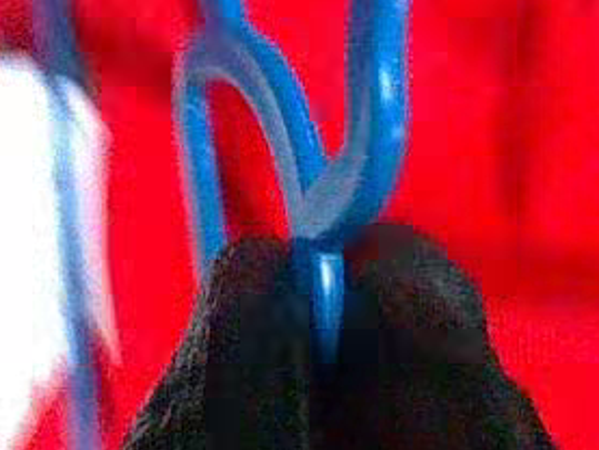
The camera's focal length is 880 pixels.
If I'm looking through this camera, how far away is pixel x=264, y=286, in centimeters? 8.1cm
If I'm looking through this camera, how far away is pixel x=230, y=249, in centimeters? 8.6cm
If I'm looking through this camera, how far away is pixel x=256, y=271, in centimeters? 8.3cm
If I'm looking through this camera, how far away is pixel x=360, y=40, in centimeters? 7.3cm
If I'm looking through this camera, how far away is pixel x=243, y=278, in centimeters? 8.2cm
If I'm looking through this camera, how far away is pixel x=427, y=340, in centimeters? 7.2cm
